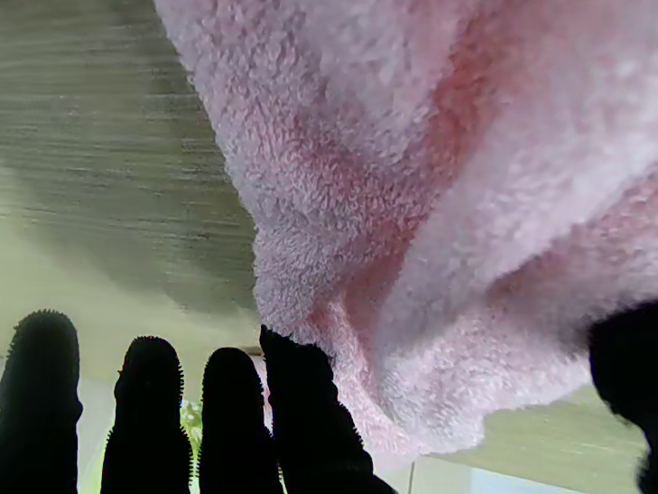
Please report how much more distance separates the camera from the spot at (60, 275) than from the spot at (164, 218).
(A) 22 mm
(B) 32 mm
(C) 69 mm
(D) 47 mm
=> (C)
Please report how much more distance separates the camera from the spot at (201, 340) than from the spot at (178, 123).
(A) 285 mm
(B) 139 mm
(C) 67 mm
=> (B)
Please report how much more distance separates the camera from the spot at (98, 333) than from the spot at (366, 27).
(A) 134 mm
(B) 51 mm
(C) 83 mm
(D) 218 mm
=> (D)
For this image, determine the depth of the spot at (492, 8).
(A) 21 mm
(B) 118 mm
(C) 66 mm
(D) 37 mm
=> (C)
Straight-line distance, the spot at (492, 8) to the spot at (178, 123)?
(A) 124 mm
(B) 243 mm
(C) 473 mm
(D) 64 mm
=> (D)
